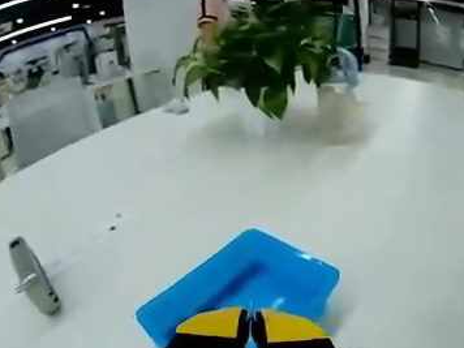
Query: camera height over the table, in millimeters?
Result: 268 millimeters.
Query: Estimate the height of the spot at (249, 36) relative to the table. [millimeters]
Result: 252 millimeters.
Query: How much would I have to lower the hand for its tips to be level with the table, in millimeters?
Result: 159 millimeters.
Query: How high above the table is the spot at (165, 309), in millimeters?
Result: 37 millimeters.
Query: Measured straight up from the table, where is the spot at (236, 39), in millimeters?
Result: 246 millimeters.
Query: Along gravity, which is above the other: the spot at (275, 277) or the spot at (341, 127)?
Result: The spot at (341, 127).
